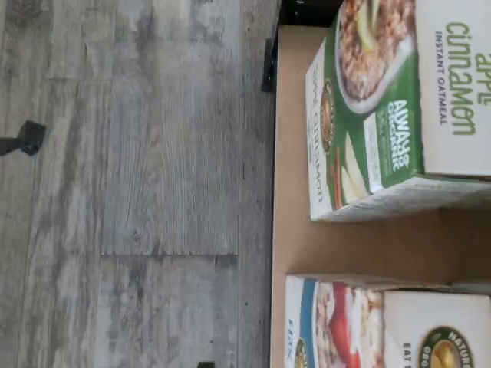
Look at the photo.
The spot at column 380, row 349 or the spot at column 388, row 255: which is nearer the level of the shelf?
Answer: spot at column 388, row 255
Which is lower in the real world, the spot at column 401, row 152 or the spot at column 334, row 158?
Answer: spot at column 334, row 158
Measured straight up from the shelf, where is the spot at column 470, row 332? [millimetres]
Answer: 202
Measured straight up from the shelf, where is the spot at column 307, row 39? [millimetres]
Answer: 0
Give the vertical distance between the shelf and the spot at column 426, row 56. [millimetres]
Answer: 203
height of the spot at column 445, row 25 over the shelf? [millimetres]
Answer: 202
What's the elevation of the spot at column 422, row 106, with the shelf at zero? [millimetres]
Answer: 203
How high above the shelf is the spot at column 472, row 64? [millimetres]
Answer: 201
